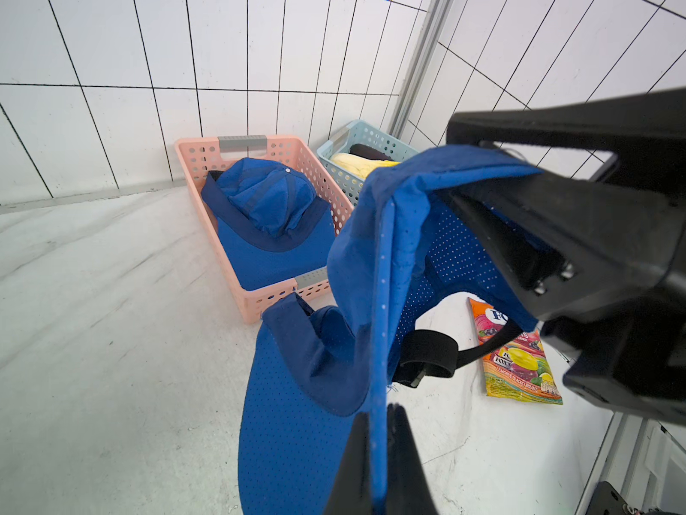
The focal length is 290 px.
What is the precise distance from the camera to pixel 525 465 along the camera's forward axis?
0.368m

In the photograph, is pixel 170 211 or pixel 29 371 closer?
pixel 29 371

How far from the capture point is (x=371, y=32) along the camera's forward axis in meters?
0.554

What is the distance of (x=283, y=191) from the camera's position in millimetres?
448

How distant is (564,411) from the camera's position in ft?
1.411

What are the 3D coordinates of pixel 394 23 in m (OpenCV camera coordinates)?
(0.103, -0.431, 0.564)

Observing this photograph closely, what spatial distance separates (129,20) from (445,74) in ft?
1.771

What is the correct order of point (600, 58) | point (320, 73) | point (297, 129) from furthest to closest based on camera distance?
point (297, 129) > point (320, 73) > point (600, 58)

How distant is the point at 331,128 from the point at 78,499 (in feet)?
2.135

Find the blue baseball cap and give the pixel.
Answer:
(360, 285)

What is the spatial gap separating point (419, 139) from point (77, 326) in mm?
691

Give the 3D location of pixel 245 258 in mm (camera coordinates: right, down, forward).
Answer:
(-142, 2, 442)

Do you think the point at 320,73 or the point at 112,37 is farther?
the point at 320,73

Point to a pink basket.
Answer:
(270, 296)

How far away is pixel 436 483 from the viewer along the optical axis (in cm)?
33.2

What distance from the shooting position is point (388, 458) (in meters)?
0.070

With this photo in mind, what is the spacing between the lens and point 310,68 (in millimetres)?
544

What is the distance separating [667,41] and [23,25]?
75.1 centimetres

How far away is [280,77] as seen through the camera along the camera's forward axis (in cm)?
52.6
